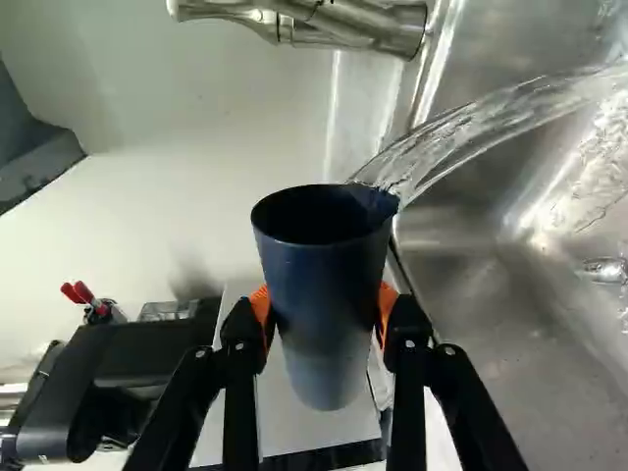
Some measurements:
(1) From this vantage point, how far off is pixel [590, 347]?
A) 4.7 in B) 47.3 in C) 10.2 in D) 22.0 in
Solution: C) 10.2 in
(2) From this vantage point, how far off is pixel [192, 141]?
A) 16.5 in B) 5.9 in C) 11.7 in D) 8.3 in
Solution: A) 16.5 in
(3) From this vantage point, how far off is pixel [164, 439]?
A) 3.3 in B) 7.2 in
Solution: A) 3.3 in
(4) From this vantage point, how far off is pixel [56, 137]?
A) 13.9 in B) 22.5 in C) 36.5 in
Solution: A) 13.9 in
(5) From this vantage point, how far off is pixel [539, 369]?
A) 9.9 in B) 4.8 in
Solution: A) 9.9 in
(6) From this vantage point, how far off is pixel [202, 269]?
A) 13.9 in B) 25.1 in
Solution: B) 25.1 in
